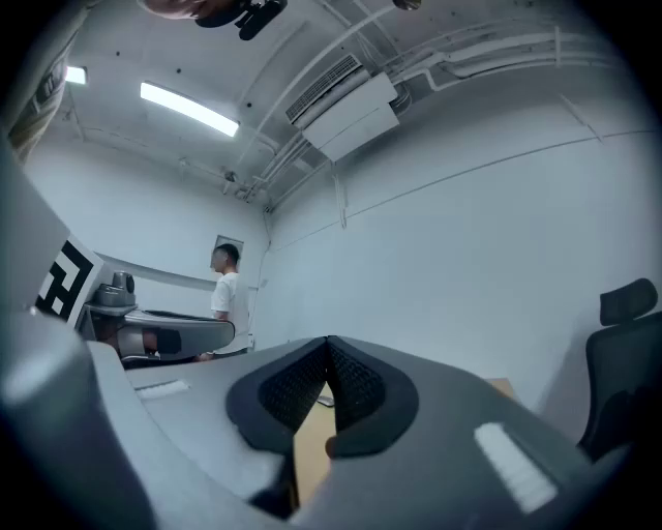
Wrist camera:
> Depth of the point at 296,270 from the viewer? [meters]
1.95
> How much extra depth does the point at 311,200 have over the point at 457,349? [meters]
1.39
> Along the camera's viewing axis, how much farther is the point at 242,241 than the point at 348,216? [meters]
0.93
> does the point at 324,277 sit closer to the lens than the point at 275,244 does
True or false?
true
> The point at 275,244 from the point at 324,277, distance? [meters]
1.33
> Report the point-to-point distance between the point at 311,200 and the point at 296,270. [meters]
0.98
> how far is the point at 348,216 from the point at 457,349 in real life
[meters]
1.40
